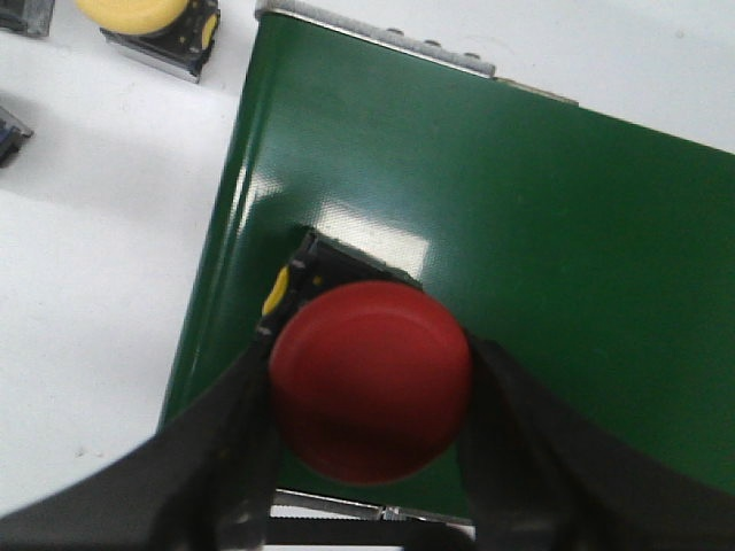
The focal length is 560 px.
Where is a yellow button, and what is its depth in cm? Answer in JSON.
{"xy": [279, 289], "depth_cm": 14.1}
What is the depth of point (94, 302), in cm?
24.4
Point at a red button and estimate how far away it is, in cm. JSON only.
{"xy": [371, 364], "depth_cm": 10.6}
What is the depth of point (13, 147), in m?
0.228
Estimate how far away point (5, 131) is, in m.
0.216
